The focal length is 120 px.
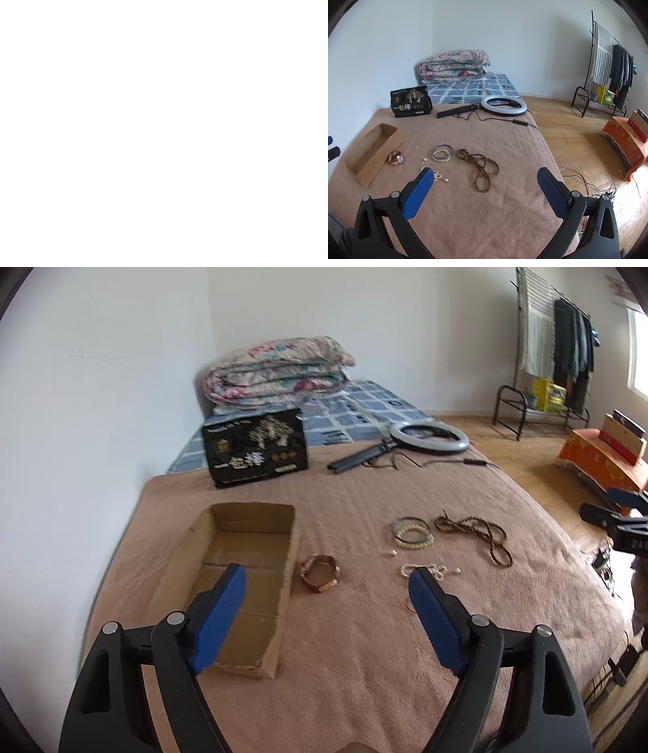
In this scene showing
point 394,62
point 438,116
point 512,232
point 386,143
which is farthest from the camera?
point 394,62

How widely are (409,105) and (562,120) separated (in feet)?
4.659

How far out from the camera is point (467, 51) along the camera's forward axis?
0.988 metres

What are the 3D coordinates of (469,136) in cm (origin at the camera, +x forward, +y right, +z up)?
(45.3, -6.0, -1.3)

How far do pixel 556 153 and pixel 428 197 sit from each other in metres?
0.862

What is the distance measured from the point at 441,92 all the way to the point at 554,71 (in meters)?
1.590

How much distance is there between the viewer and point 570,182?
0.598 meters

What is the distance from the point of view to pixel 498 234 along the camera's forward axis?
0.192m

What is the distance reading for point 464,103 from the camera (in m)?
0.677

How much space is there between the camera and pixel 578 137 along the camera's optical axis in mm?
958

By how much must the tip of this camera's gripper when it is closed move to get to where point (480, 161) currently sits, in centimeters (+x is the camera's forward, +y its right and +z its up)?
(22.9, -1.6, -5.0)

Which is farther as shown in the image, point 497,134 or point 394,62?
point 394,62

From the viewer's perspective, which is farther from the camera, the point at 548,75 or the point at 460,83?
the point at 548,75

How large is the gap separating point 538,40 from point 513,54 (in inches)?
17.52

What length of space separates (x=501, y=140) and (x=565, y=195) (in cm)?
37.5

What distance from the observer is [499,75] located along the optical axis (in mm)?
1398

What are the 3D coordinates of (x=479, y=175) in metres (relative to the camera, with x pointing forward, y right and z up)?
(0.310, -0.017, -0.113)

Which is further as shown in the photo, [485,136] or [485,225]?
[485,136]

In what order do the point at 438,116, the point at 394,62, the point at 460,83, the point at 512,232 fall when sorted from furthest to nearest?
1. the point at 460,83
2. the point at 394,62
3. the point at 438,116
4. the point at 512,232

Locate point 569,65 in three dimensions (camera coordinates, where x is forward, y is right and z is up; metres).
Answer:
(1.343, 1.268, 1.017)

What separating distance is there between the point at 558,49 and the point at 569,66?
32.8 centimetres

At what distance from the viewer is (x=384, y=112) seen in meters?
0.595

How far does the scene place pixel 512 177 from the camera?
1.033 ft

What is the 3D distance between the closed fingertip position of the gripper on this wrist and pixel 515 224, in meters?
0.198

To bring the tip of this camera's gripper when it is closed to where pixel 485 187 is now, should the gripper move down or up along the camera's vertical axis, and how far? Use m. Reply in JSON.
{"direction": "down", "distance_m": 0.103}

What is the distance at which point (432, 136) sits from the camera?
443 millimetres

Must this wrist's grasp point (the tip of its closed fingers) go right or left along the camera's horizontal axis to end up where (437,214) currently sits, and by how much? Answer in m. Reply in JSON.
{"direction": "left", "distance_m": 0.113}
